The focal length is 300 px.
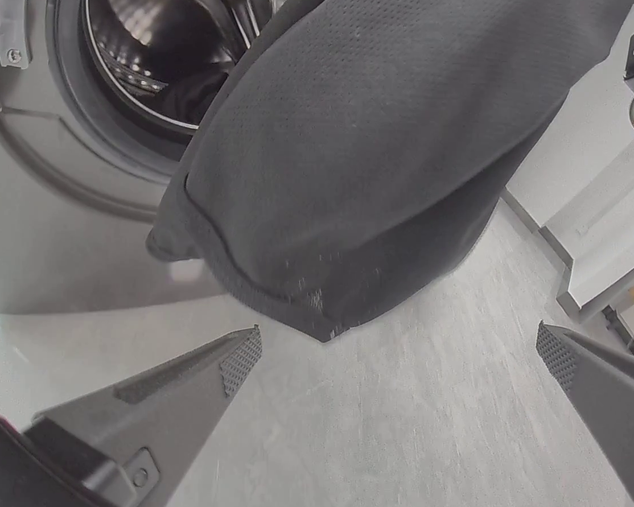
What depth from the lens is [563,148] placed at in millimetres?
1617

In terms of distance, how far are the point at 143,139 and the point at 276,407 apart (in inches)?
17.87

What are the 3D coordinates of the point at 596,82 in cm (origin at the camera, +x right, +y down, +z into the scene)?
(199.2, -116.1, 126.2)

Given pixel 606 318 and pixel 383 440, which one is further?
pixel 606 318

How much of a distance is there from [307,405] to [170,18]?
0.689 meters

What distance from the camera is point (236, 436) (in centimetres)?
45.4

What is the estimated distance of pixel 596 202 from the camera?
1.699m

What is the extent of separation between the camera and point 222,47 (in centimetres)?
44.3

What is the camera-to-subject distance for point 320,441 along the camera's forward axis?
50.6 cm

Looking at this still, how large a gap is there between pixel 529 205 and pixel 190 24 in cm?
245.4

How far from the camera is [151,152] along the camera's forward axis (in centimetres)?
25.9

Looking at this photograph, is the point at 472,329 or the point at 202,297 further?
the point at 472,329

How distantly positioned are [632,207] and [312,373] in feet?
8.644

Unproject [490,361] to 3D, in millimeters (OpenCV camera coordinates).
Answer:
(527, 371, 838)

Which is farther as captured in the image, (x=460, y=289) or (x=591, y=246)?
(x=591, y=246)

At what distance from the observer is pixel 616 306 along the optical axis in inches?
64.49

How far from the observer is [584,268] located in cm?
153.2

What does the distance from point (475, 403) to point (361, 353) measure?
1.204ft

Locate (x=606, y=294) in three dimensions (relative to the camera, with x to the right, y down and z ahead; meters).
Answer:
(1.655, 0.355, 1.241)

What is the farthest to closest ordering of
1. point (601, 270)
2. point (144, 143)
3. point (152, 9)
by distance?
point (601, 270), point (152, 9), point (144, 143)

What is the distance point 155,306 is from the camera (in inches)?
19.87

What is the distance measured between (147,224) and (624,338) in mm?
3047

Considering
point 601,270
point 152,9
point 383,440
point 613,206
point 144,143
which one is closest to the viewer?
point 144,143
